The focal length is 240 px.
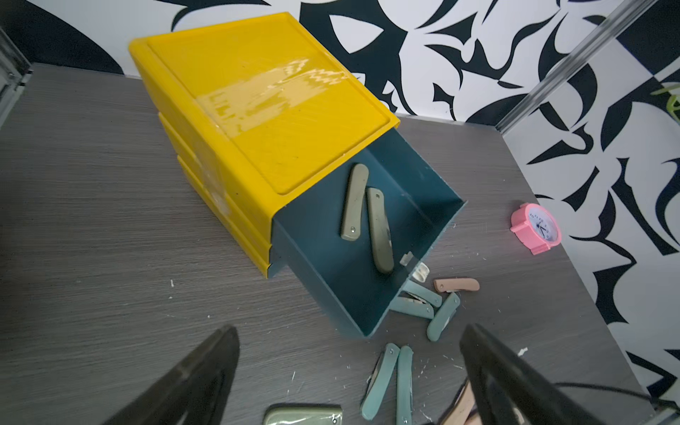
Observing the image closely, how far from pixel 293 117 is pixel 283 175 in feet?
0.209

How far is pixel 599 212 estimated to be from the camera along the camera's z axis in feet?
1.954

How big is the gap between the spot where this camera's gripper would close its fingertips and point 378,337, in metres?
0.326

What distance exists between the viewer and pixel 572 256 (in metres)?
0.649

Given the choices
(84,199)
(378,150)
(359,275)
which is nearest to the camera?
(359,275)

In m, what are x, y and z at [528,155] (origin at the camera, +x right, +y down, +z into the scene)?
(0.576, -0.144, 0.750)

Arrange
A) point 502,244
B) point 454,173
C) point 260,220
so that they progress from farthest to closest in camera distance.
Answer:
1. point 454,173
2. point 502,244
3. point 260,220

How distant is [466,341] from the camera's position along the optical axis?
9.5 centimetres

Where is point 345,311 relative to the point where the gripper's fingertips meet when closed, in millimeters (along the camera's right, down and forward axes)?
(-1, 26, 86)

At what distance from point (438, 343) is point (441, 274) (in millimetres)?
117

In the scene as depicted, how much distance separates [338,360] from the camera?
0.349m

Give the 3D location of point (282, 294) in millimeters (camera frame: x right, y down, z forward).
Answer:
(-99, 130, 367)

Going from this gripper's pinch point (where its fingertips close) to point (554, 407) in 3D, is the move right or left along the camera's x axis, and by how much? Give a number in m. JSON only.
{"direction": "right", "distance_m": 0.050}

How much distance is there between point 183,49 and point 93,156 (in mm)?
300

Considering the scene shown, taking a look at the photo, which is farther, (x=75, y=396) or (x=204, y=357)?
(x=75, y=396)

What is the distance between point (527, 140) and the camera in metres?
0.755

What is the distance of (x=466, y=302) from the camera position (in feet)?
1.506

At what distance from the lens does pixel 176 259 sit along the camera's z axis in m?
0.347

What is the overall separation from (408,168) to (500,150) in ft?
2.016

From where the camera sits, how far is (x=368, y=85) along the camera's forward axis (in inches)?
23.71

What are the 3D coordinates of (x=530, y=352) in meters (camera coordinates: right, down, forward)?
(0.349, 0.263, 0.450)

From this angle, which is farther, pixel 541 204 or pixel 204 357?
pixel 541 204

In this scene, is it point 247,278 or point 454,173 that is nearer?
point 247,278

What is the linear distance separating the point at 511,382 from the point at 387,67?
2.038 ft

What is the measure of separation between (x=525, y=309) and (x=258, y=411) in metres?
0.520

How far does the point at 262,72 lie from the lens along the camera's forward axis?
242 millimetres

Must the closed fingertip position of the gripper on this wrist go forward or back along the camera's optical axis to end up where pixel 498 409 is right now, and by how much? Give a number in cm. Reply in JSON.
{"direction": "back", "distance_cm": 1.7}
